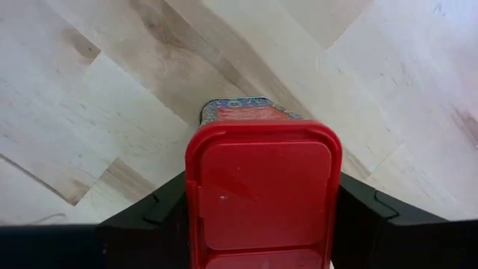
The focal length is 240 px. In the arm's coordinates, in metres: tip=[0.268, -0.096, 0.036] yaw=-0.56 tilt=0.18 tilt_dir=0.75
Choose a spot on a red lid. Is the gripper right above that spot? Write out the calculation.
Red lid: pixel (263, 164)
Where the gripper would land: (261, 173)
Error right in the image ≈ -0.004 m
Error up in the image ≈ 0.016 m
Image right, in the arm's axes = (cos(yaw), sin(yaw)) = (cos(-0.56), sin(-0.56)) = (0.847, -0.531)
Image up, in the arm's axes = (-sin(yaw), cos(yaw)) = (0.531, 0.847)
Move = error right · image right + error up · image up = -0.004 · (0.847, -0.531) + 0.016 · (0.531, 0.847) = (0.005, 0.016) m
Target = tip + move = (0.268, -0.096) + (0.005, 0.016) = (0.273, -0.080) m
Length of the move = √(0.005² + 0.016²) = 0.017 m
Lined up (within 0.02 m)? 0.017 < 0.02, so yes
